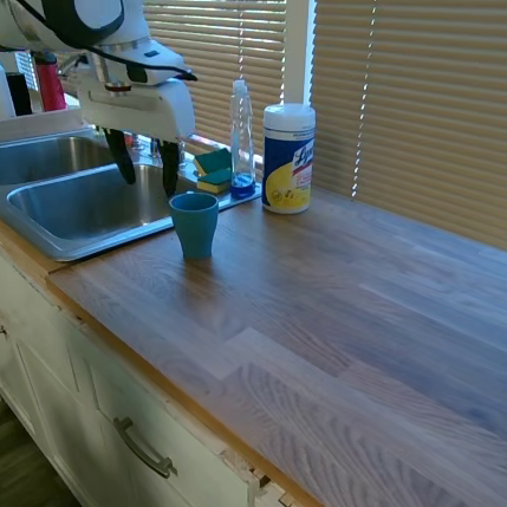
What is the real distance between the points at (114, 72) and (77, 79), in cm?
11.4
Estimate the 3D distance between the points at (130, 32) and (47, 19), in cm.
12.1
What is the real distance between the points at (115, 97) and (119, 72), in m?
0.067
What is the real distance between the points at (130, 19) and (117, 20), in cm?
4.6
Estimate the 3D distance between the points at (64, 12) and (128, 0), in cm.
10.9
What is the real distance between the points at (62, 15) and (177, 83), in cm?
15.9
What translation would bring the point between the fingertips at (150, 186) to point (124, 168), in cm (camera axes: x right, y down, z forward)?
-4.0, -2.7, -0.4
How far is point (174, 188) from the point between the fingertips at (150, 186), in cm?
4.9
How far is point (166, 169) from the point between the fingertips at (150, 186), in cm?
7.0
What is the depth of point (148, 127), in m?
0.641
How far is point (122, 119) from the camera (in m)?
0.664
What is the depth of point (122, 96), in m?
0.641
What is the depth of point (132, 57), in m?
0.577
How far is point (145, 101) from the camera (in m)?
0.620
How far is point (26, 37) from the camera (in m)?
0.509
